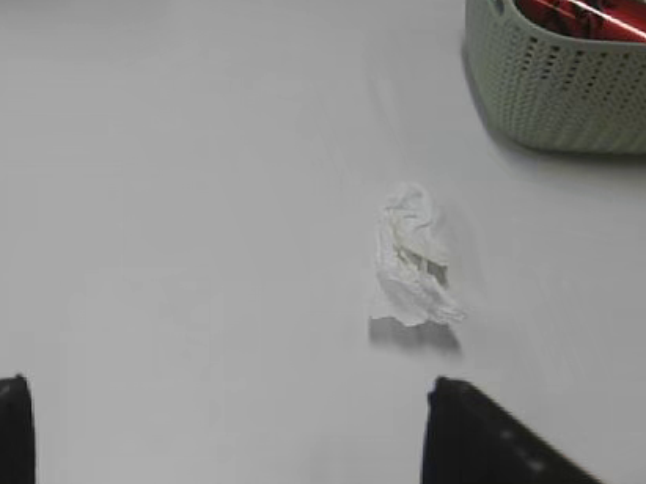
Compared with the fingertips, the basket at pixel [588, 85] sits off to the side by 212 mm to the right.
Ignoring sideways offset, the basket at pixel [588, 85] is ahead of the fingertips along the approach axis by 349 mm.
